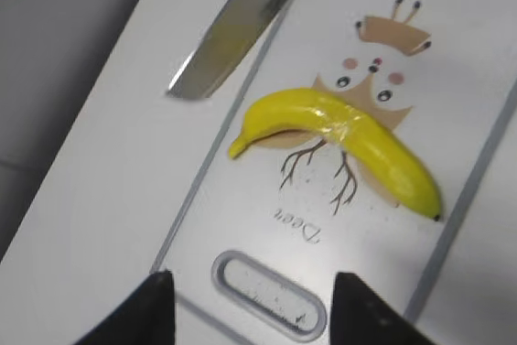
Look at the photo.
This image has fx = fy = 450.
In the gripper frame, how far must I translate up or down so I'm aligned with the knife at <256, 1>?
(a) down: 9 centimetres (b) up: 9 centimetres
b
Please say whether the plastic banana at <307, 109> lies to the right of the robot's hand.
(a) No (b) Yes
b
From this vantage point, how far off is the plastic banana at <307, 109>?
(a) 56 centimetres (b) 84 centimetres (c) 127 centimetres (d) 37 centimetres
d
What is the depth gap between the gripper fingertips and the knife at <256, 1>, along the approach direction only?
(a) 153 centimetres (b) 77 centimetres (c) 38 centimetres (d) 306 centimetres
c
